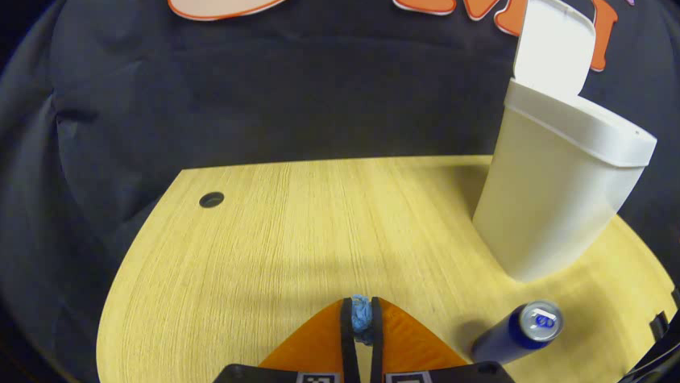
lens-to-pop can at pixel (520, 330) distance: 160 mm
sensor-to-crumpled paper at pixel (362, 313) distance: 123 mm
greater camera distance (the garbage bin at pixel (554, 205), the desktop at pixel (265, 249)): the desktop
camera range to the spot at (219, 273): 339 mm
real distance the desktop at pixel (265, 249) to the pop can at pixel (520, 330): 363 mm
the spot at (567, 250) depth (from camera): 249 mm
